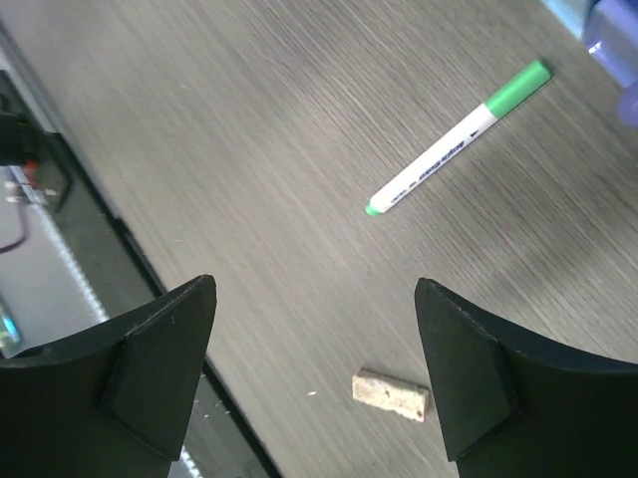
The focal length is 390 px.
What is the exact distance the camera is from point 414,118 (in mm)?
235

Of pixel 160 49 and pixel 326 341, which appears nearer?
pixel 326 341

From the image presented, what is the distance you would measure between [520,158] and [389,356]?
157mm

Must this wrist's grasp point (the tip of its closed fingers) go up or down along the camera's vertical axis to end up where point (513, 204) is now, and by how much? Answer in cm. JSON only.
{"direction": "up", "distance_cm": 3.7}

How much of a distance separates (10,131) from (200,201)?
11.85 inches

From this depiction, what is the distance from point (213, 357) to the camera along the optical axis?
1.288 feet

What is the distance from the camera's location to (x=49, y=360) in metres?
0.06

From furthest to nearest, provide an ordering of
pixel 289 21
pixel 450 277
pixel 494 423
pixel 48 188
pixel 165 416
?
pixel 48 188, pixel 289 21, pixel 450 277, pixel 165 416, pixel 494 423

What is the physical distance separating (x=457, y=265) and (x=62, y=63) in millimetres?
469

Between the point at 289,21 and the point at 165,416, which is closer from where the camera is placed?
the point at 165,416

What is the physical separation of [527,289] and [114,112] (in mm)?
407

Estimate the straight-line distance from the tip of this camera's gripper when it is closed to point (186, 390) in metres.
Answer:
0.06

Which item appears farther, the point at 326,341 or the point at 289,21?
the point at 326,341

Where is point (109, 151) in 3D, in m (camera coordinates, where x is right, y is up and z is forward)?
(-0.228, 0.094, 0.418)

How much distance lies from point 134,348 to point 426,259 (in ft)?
0.65

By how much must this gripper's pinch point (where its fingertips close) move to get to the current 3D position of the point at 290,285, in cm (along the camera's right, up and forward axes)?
(-2.1, -2.0, 16.7)

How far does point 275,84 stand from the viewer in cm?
28.4

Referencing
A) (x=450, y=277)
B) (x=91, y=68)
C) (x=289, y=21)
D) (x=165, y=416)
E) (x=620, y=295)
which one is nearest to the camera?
(x=165, y=416)

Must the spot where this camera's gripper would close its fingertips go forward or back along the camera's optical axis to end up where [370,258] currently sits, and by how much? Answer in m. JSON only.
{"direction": "forward", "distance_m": 0.122}

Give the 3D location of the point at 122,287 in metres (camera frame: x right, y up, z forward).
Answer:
(-0.233, -0.057, 0.456)

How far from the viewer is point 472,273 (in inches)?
9.30

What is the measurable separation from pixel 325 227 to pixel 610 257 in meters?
0.17

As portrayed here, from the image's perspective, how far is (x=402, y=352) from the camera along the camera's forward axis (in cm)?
27.4

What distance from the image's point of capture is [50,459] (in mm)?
64

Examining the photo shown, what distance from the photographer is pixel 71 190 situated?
47.3 cm

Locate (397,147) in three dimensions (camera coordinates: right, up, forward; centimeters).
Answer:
(4.8, 5.7, 24.5)

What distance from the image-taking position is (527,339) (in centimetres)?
8.7
